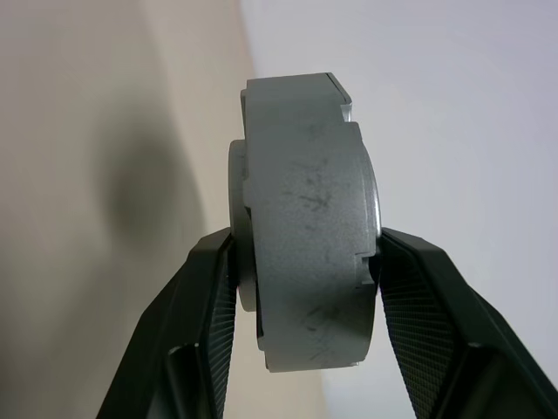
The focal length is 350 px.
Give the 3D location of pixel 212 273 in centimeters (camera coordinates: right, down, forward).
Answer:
(-1.4, 1.3, 7.1)

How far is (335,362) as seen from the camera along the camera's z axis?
0.305 ft

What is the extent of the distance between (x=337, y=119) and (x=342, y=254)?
0.119ft

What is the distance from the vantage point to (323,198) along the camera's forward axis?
7.9cm

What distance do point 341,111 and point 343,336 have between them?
0.193ft

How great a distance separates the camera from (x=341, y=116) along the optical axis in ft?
0.296

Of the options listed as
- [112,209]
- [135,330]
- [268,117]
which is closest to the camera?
[135,330]

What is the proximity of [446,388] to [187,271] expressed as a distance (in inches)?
2.19

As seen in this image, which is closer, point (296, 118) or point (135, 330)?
point (135, 330)

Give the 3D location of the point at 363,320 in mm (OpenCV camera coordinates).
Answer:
(21, 27, 85)

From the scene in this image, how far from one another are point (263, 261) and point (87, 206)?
0.078m

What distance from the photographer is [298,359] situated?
0.294 feet

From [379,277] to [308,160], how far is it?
3.6 cm

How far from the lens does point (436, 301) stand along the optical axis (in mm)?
65

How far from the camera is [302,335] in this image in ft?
0.279

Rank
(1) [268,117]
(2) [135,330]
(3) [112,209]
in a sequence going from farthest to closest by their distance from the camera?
1. (3) [112,209]
2. (1) [268,117]
3. (2) [135,330]

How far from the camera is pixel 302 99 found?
0.096 m

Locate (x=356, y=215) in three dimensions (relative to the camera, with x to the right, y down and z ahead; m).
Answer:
(0.018, 0.001, 0.078)

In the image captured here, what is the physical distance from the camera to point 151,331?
2.54 inches

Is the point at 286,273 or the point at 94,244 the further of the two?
the point at 94,244

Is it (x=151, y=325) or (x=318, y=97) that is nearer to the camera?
(x=151, y=325)

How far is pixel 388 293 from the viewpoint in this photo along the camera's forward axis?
88 mm
